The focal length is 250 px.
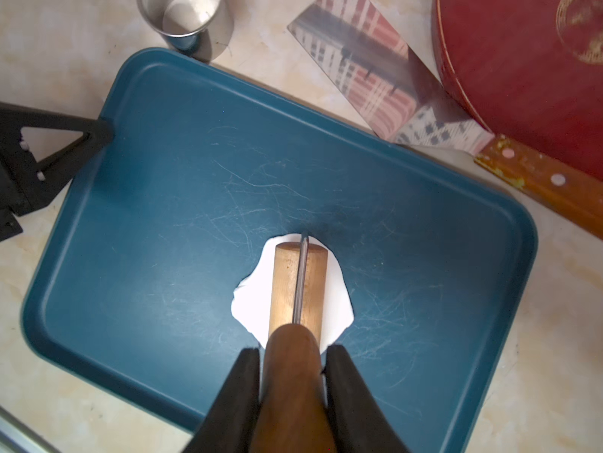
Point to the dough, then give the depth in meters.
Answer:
(337, 302), 0.207 meters

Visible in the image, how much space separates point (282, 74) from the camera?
226mm

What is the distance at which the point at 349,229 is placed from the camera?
22.1cm

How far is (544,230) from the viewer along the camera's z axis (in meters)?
0.229

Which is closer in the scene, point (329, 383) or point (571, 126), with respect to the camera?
point (329, 383)

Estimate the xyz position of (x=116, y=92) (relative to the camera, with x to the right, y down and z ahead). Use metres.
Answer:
(-0.164, -0.110, 0.213)

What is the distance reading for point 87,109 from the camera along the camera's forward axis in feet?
0.725

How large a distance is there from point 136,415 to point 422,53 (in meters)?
0.392

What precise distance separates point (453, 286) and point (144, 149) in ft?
0.955

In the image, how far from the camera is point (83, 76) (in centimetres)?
22.2

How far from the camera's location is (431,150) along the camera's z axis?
0.229 m

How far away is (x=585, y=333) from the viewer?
0.746 feet

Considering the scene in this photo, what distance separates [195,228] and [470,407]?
27.1 cm

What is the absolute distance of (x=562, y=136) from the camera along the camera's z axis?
0.744ft

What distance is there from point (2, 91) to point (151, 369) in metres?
0.277

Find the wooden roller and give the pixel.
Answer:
[297, 282]

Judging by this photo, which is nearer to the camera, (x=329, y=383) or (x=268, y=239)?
(x=329, y=383)

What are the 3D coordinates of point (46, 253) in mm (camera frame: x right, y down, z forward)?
(-220, 21, 206)
